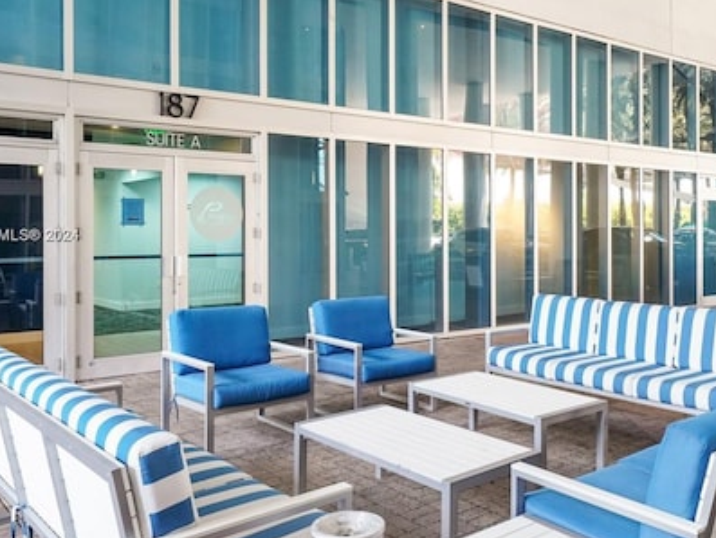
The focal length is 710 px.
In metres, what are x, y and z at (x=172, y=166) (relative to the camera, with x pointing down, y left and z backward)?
(-1.05, 1.89, -7.45)

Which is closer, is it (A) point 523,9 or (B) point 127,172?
(B) point 127,172

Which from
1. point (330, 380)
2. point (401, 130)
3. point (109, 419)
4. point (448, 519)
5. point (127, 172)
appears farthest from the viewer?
point (401, 130)

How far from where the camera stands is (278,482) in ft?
13.9

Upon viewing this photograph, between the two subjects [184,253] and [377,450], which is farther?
[184,253]

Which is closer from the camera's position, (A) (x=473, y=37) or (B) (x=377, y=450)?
(B) (x=377, y=450)

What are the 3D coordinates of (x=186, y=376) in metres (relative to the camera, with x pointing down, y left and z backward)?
(0.73, 1.17, -5.06)

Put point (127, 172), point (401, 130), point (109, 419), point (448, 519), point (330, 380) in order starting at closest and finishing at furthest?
point (109, 419) → point (448, 519) → point (330, 380) → point (127, 172) → point (401, 130)

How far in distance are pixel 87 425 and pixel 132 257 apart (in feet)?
17.3

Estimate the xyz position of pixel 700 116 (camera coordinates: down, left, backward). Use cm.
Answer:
(-288, -649, -1278)

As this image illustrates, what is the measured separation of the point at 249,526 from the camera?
2.19 meters

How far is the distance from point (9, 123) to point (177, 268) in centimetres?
201

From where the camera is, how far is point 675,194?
1242 cm

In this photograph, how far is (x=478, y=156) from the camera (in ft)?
31.8

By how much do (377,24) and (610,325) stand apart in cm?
507

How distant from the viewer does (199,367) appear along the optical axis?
4.66 meters

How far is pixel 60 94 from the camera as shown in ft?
22.2

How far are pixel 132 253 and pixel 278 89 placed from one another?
2.39 m

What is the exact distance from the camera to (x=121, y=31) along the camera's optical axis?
706cm

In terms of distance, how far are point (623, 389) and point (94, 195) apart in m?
5.16

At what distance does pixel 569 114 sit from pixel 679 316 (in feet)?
21.0

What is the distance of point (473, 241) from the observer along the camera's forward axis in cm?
971

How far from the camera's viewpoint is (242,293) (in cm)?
797
